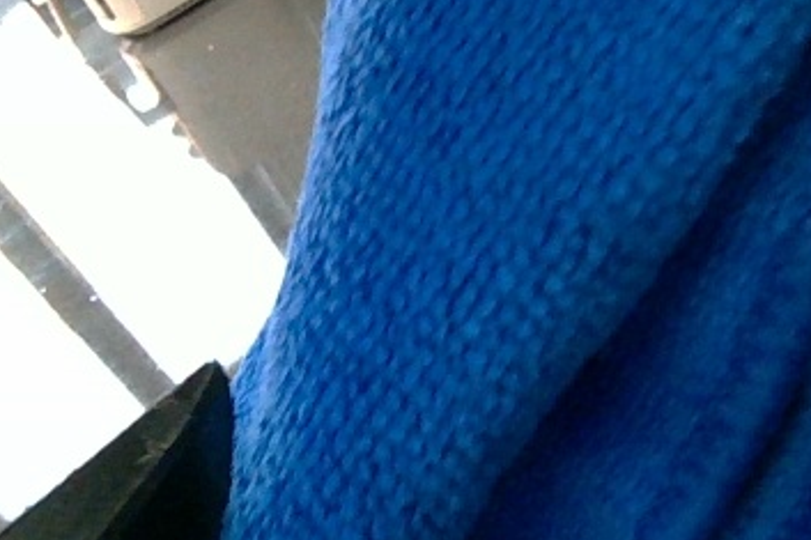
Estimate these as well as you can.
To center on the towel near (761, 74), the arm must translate right.
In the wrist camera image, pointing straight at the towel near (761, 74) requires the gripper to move up.
